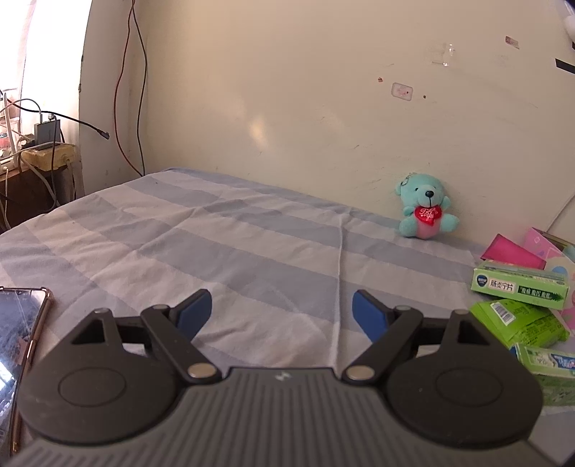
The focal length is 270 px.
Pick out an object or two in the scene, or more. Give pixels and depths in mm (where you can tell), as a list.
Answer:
- phone [18, 341]
- teal plush bear [426, 207]: 354 mm

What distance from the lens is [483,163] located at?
1.159 feet

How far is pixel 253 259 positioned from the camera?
0.26 metres

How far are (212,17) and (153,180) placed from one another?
1.114ft

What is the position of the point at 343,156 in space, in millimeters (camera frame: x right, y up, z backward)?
(105, 126, -434)

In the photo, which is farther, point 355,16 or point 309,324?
point 355,16

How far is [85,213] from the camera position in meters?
0.29

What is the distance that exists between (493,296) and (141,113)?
72.2 cm

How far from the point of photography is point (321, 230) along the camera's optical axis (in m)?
0.34

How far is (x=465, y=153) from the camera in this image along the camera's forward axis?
359 mm

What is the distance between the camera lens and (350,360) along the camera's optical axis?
163mm

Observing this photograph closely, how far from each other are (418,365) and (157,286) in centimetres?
20.0

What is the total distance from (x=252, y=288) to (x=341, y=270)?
9.5 cm

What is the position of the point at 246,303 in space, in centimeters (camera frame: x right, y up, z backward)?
(-2.7, -5.6, -20.3)

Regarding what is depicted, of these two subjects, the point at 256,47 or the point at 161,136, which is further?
the point at 161,136

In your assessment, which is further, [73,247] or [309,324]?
[73,247]

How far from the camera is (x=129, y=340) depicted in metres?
0.08

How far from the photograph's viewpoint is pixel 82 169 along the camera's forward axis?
1.461ft
